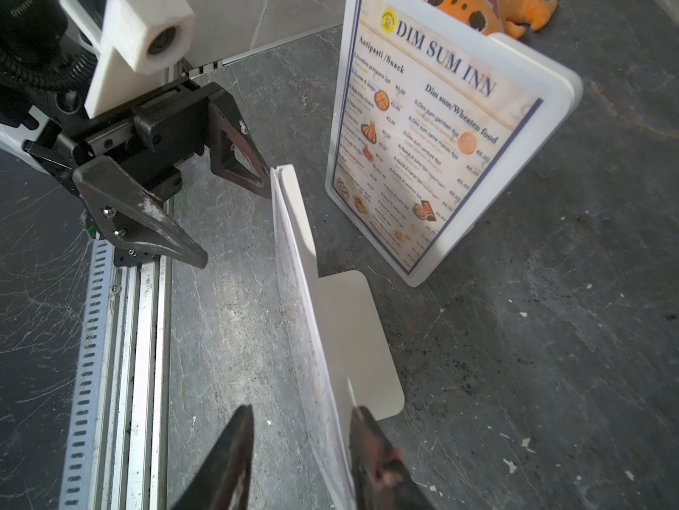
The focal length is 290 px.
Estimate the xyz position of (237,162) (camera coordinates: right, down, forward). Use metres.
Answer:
(-0.090, -0.074, 0.238)

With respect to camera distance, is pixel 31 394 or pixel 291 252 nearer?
pixel 291 252

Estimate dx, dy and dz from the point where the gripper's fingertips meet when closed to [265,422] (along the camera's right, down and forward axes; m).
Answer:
(-0.072, 0.121, 0.212)

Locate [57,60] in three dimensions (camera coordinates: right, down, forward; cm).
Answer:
(-18.7, -12.1, 16.7)

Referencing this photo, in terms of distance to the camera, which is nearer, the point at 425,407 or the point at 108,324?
the point at 425,407

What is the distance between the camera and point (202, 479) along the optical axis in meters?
0.060

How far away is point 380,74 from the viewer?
0.225 metres

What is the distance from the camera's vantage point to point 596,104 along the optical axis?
1.281 feet

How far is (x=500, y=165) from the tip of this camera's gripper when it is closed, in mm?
178

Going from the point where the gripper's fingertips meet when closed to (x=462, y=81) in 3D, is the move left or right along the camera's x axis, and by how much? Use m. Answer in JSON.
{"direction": "right", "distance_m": 0.084}

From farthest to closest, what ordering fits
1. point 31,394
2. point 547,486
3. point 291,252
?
point 31,394, point 547,486, point 291,252

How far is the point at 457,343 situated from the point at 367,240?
0.469 feet

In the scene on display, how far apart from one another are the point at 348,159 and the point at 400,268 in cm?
12.8

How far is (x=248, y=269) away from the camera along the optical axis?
36.3 cm

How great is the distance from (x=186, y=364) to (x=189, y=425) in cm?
6.4

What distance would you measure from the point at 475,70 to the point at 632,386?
12.01 inches

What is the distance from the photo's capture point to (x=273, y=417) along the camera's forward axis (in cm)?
30.7

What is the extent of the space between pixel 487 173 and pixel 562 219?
21.0 cm

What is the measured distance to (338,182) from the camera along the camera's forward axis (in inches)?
13.79

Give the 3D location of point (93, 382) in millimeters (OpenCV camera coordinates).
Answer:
(-319, 154, 331)

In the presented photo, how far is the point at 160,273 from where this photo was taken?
0.373 m

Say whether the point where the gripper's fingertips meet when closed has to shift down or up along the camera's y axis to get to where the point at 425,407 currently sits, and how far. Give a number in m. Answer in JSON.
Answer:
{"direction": "down", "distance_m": 0.093}

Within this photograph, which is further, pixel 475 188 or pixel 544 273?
pixel 544 273

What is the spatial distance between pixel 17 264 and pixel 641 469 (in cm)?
79.7

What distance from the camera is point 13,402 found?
0.332 meters

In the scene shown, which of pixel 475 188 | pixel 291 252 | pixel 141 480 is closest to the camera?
pixel 291 252

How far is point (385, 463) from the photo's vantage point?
2.96 inches
